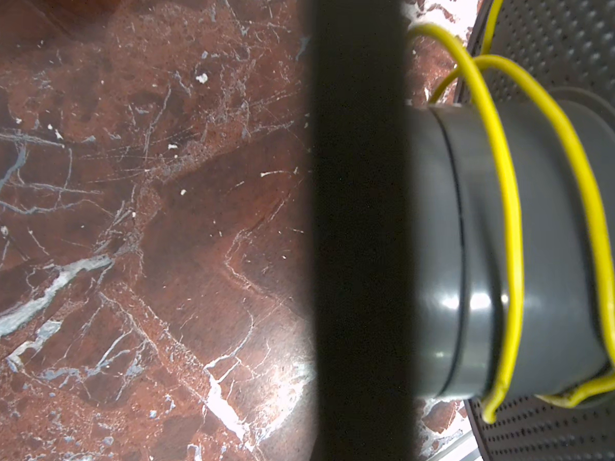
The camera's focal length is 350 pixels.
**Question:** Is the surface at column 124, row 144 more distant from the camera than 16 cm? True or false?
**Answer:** true

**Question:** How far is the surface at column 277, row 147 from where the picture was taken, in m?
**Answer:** 0.226 m.

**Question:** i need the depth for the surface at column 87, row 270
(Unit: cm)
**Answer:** 22.5 cm.

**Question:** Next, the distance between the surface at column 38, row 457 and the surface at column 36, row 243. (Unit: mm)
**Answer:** Somewhere around 123 mm.

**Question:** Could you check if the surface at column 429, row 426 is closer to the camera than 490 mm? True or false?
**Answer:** true

